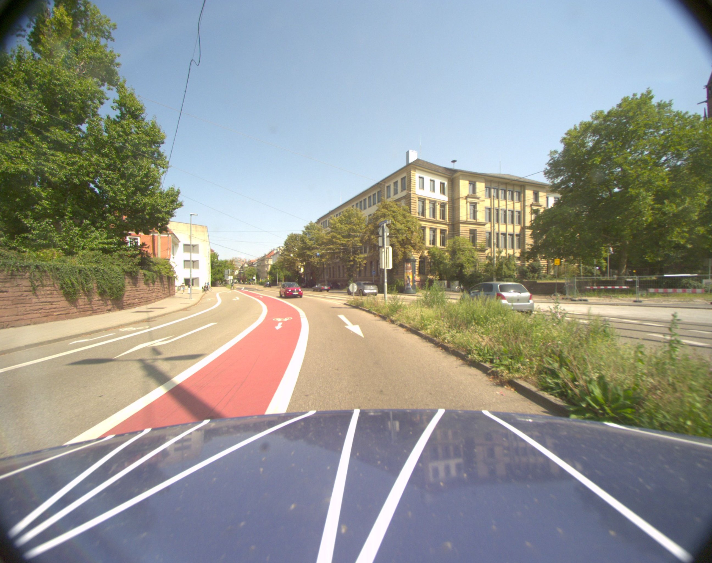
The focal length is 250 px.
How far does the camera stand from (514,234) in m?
45.7

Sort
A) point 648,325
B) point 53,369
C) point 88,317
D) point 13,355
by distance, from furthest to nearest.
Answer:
point 88,317
point 648,325
point 13,355
point 53,369

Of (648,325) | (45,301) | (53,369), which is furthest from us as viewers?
(45,301)

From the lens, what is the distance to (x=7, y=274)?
29.4ft

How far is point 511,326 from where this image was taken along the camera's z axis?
5467mm

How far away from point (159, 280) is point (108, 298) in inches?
396

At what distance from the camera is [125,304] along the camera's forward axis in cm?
1524

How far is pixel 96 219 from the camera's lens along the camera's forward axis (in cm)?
1827

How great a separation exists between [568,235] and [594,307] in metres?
15.3

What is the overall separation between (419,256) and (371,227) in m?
11.1

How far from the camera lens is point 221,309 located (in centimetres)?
1740

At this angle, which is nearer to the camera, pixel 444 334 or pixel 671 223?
pixel 444 334

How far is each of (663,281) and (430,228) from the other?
26895 mm

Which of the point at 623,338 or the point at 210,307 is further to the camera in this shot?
the point at 210,307

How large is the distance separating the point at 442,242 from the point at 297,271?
43.0 m

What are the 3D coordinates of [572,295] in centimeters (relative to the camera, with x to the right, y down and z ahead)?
(2188, 116, 2546)

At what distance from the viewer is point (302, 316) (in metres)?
12.6

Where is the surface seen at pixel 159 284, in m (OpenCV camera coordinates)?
(-17.78, 0.05, 22.46)

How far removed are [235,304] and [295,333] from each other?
14727 mm

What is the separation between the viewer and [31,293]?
9.69 m

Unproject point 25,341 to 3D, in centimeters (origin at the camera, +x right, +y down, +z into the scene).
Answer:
(-1039, 180, 782)

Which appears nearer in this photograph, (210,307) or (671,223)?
(210,307)

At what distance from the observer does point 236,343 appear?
736 centimetres
